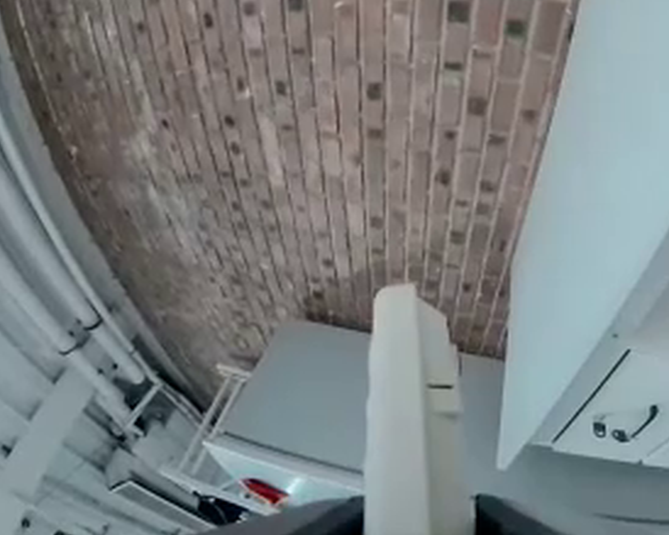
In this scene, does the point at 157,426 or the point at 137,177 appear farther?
the point at 157,426

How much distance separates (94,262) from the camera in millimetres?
1746

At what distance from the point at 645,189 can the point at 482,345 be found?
1069 mm

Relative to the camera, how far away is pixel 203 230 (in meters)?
1.34

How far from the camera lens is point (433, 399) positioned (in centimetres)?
10.5

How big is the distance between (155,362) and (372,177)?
6.739 feet

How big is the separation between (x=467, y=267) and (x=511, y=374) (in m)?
0.45

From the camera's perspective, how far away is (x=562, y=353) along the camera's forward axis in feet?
1.22

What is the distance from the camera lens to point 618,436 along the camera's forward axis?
15.92 inches

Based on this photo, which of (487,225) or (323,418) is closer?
(487,225)

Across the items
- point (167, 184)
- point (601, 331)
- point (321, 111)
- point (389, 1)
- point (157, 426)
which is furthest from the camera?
point (157, 426)

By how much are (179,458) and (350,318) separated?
1.89 meters

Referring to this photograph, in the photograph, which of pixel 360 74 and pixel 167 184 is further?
pixel 167 184

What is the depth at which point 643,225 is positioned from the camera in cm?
23.0

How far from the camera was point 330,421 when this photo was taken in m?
1.03

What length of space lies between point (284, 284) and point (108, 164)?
0.79 metres

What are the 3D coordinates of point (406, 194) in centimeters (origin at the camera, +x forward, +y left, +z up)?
(95.4, -18.4, 19.6)

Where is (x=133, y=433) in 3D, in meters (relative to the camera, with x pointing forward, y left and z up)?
(2.082, 1.285, -0.967)

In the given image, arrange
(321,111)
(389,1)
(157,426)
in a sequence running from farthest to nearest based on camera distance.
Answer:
(157,426) → (321,111) → (389,1)

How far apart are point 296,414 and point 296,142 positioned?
76.4cm

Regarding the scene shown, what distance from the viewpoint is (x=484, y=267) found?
998 millimetres

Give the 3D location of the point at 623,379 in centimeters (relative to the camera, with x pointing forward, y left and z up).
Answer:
(35.8, -36.5, -13.7)

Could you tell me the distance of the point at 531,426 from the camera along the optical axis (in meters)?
0.43
